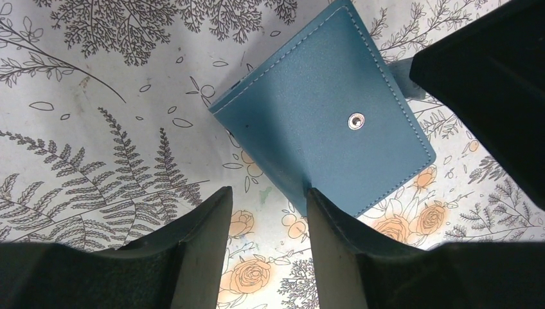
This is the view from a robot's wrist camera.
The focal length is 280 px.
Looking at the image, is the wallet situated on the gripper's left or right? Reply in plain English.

From the hand's current position, the wallet is to the right.

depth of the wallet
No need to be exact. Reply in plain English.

From the look of it, the wallet is 5 in from the camera.

